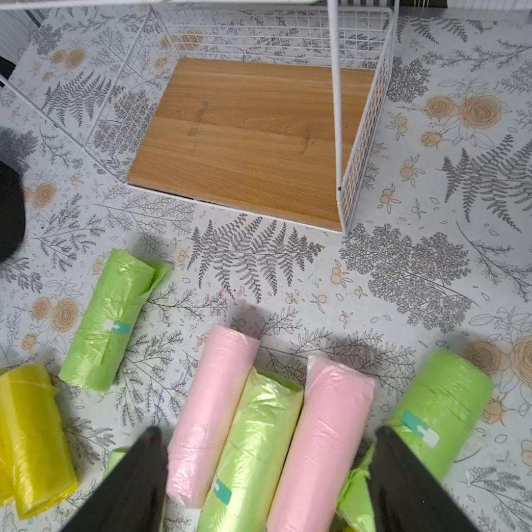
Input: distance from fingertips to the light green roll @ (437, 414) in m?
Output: Approx. 0.215 m.
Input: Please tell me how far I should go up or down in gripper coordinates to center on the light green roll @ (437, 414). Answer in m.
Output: Down by 0.130 m.
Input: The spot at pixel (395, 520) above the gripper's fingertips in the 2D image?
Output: No.
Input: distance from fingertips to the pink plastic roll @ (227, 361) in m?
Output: Approx. 0.225 m.
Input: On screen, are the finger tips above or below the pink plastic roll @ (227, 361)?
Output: Below.
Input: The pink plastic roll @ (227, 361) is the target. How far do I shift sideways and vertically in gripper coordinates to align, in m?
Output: Left by 0.039 m / down by 0.137 m.
